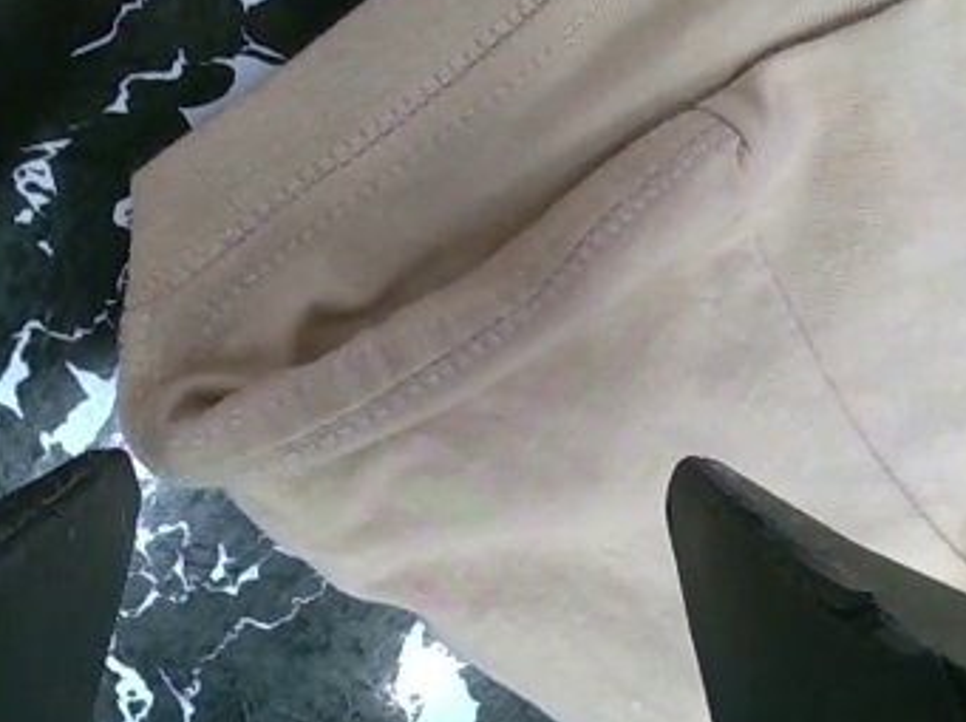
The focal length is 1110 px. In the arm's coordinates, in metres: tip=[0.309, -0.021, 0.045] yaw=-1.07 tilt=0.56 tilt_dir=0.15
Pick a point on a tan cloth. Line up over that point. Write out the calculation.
Tan cloth: pixel (774, 171)
Going straight down, the gripper lands at: (371, 438)
Error right in the image: about 0.070 m
Error up in the image: about 0.036 m
Image right, in the arm's axes = (cos(yaw), sin(yaw)) = (cos(-1.07), sin(-1.07)) = (0.480, -0.877)
Image up, in the arm's axes = (-sin(yaw), cos(yaw)) = (0.877, 0.480)
Move = error right * image right + error up * image up = 0.070 * (0.480, -0.877) + 0.036 * (0.877, 0.480) = (0.065, -0.044) m
Target = tip + move = (0.309, -0.021) + (0.065, -0.044) = (0.374, -0.065) m
Distance to move = sqrt(0.065^2 + (-0.044)^2) = 0.078 m
Lined up to begin with (within 0.02 m)? 0.078 >= 0.02, so no
